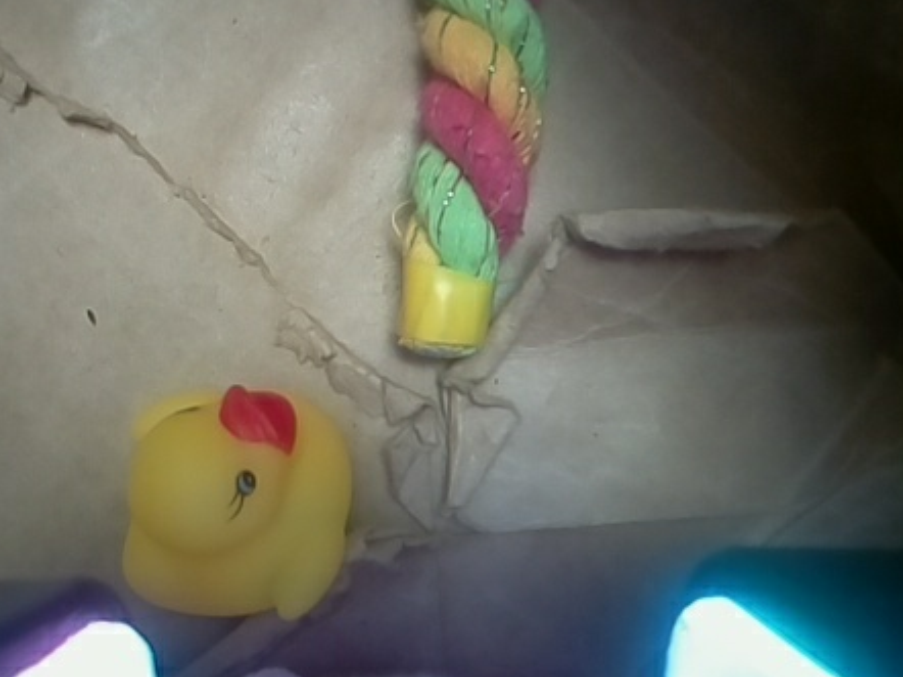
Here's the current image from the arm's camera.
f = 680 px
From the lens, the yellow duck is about 81 millimetres away.
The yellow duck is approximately 29 millimetres in width.
